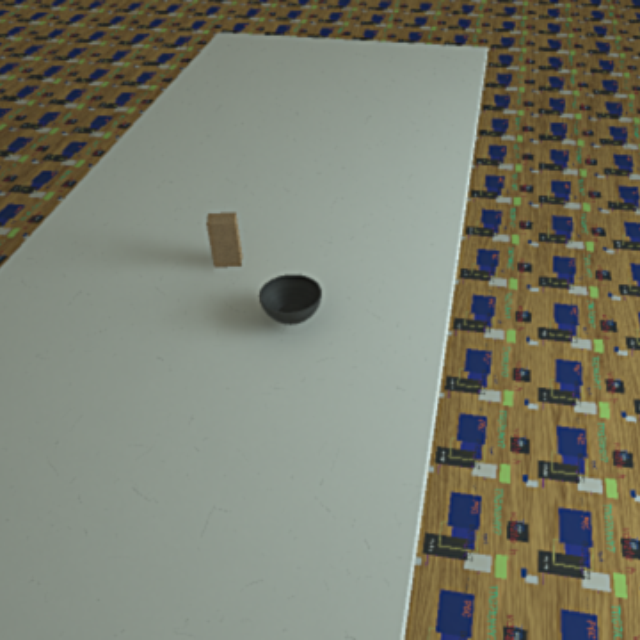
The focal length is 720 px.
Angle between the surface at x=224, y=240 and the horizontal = 90°
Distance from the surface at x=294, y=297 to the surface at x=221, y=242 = 0.135 metres
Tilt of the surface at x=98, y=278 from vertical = 90°
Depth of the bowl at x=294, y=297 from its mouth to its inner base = 0.034 metres
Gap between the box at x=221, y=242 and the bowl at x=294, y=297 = 0.093 metres
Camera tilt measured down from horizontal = 41°
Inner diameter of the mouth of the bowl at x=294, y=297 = 0.076 metres
